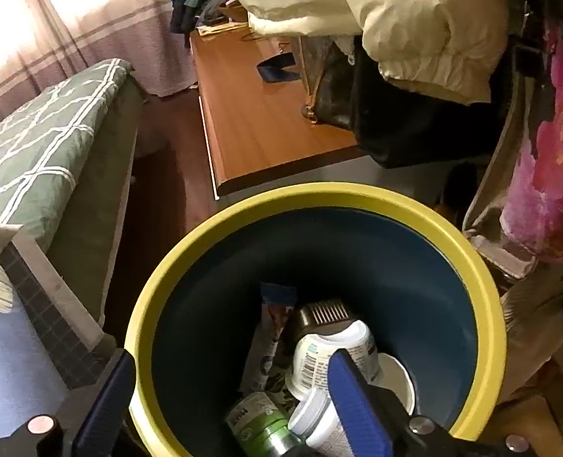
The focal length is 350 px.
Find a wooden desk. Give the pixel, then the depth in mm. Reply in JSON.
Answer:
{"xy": [267, 121], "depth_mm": 674}

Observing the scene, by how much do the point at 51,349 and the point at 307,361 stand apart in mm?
361

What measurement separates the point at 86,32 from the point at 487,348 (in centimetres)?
308.3

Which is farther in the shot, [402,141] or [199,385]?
[402,141]

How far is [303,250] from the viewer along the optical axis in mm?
307

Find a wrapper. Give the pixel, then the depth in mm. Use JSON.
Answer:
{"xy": [267, 334], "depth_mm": 320}

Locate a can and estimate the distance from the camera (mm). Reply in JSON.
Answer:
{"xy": [263, 428], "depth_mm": 257}

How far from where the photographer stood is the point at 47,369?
17.2 cm

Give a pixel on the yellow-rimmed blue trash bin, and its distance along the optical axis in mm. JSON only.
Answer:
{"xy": [176, 283], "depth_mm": 249}

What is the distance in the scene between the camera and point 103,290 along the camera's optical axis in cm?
89.1

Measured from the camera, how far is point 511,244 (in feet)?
0.79

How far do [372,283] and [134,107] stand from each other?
71.30 inches

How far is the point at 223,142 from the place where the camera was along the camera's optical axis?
25.67 inches

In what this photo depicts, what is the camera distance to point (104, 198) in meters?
1.08

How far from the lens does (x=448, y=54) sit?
0.596ft

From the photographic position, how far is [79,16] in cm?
208.5

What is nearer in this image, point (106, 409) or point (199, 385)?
point (106, 409)

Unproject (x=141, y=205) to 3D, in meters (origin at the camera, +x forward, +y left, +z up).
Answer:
(1.707, 0.711, 0.127)

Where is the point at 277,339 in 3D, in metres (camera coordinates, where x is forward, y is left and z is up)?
(0.313, 0.002, -0.101)

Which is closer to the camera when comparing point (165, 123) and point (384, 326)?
point (384, 326)

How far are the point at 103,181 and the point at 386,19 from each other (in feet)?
3.79
